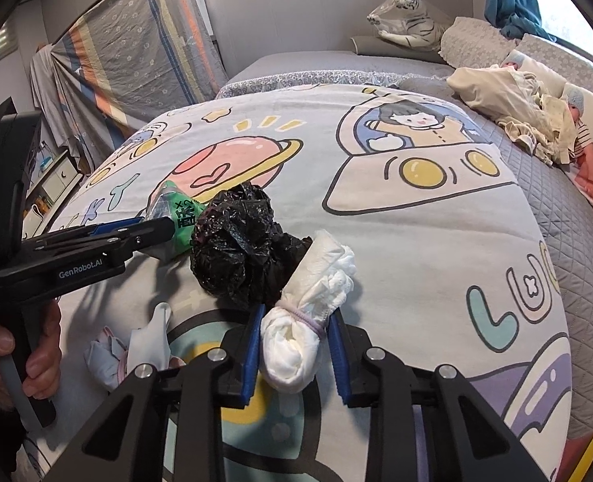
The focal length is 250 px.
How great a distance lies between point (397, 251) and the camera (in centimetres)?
15.3

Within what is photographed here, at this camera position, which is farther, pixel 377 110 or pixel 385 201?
pixel 377 110

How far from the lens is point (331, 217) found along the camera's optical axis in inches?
7.18

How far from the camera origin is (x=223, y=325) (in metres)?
0.141

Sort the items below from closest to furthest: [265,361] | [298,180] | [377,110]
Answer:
1. [265,361]
2. [298,180]
3. [377,110]

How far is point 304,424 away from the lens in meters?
0.097

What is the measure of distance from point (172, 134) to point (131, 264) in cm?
27.3

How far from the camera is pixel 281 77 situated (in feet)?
3.352

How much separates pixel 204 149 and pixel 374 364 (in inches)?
12.27

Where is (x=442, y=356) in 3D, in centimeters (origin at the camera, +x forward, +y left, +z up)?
(10.5, -7.9, -6.2)

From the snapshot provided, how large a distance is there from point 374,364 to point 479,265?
0.120m

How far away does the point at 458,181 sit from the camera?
0.186 metres

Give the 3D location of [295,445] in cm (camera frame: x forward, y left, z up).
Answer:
(9.0, 0.0, -10.1)

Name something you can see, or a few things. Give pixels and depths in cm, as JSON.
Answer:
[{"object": "rolled white diaper", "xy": [308, 317], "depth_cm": 10.5}, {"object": "crumpled black plastic bag", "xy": [236, 245], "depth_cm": 11.7}]

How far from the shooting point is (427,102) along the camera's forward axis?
1.009 feet

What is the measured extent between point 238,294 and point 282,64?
156.8cm

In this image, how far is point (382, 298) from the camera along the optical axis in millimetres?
135

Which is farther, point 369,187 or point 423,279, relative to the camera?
point 369,187
